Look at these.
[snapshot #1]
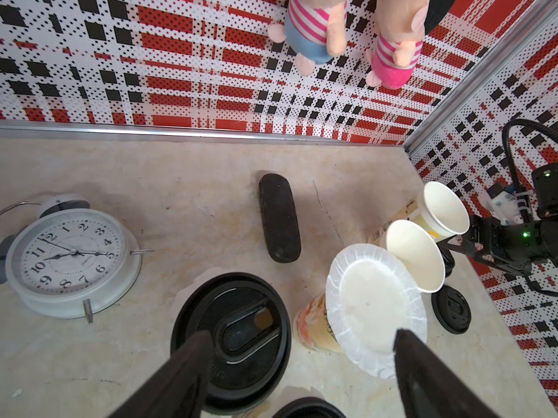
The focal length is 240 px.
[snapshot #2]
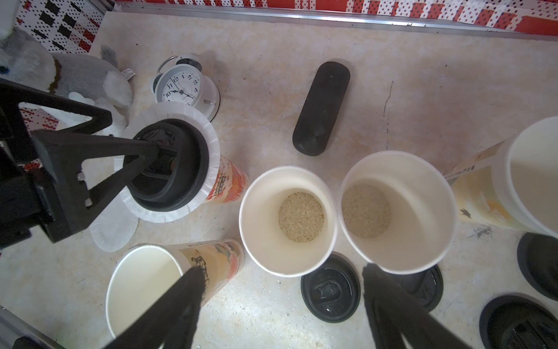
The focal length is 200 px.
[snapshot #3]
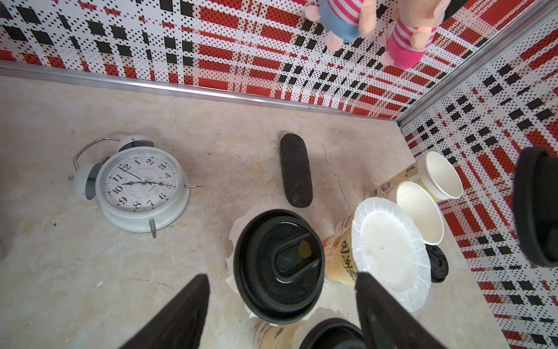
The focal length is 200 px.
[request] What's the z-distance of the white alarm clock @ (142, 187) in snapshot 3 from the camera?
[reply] 27.8 cm.
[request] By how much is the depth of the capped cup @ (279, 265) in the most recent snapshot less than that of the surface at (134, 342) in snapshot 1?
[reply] 14.4 cm.
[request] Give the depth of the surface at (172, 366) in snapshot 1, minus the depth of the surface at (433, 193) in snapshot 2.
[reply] -8.5 cm.
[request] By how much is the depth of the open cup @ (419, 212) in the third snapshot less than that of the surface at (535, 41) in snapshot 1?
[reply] 14.3 cm.
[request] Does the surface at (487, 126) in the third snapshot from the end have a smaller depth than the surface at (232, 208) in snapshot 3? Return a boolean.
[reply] False
